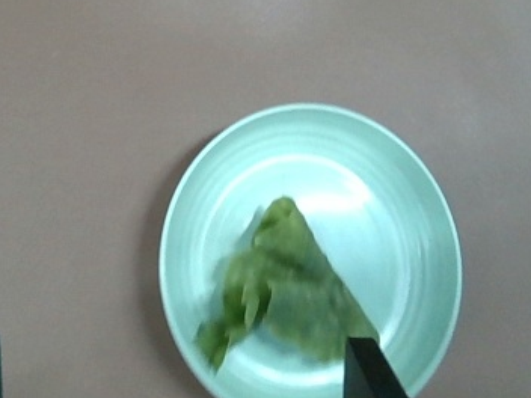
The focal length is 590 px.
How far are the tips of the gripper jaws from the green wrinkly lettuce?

18.4 cm.

